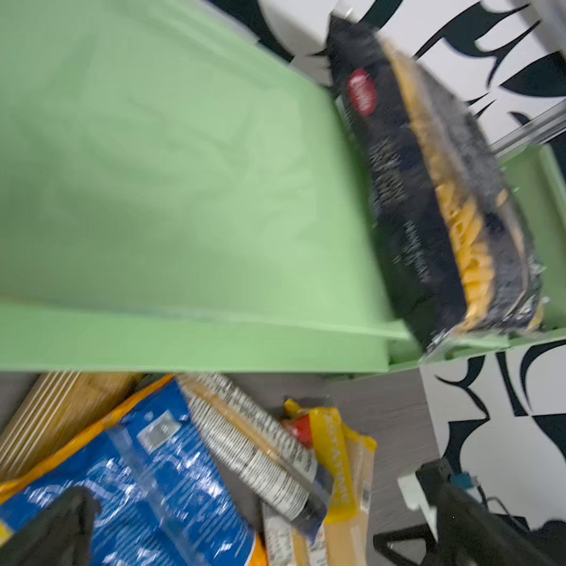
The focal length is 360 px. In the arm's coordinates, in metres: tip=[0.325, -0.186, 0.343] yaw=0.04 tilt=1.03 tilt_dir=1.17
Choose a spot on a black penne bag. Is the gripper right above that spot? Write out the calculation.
Black penne bag: pixel (438, 203)
Where the gripper would land: (172, 500)
Gap right in the picture ~ 0.155 m
Gap up in the picture ~ 0.166 m
Picture right, in the arm's axes = (cos(yaw), sin(yaw)) = (cos(0.04), sin(0.04)) = (0.999, 0.040)
Picture up, in the arm's axes = (-sin(yaw), cos(yaw)) = (-0.040, 0.999)
Move = gap right * picture right + gap up * picture up = 0.155 * (0.999, 0.040) + 0.166 * (-0.040, 0.999) = (0.148, 0.172) m
New position = tip + move = (0.325, -0.186) + (0.148, 0.172) = (0.473, -0.014) m
Length of the move = sqrt(0.148**2 + 0.172**2) = 0.227 m
Lined up (within 0.02 m)? 0.227 >= 0.02, so no
